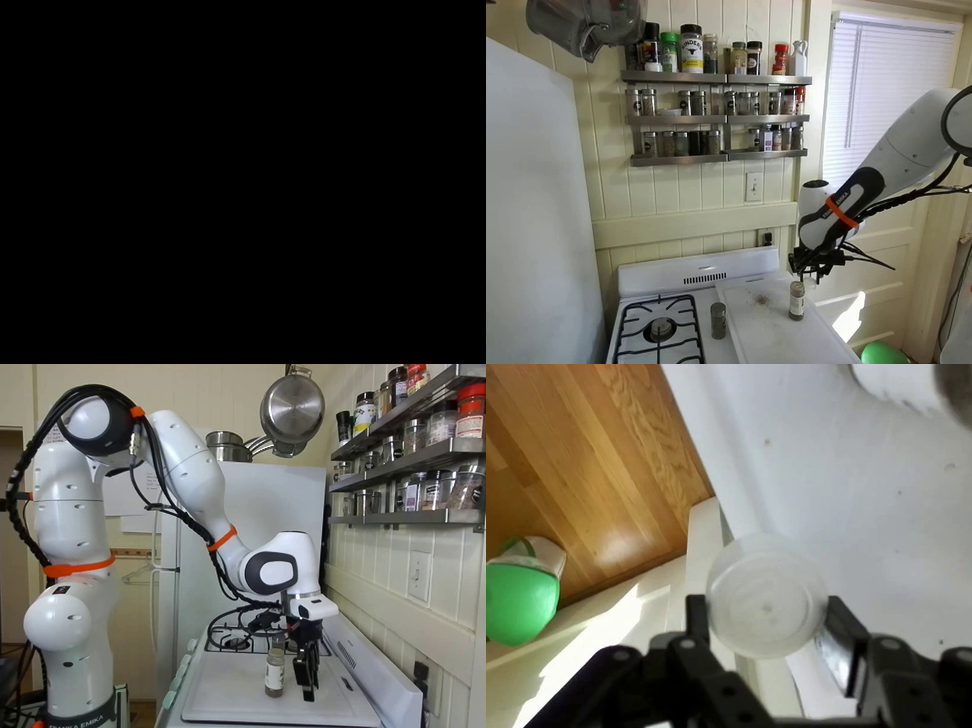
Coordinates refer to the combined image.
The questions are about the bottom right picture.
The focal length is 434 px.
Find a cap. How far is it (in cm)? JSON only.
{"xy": [766, 599], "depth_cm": 15.6}
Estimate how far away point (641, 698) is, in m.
0.115
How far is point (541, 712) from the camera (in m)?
0.095
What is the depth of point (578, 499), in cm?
124.5
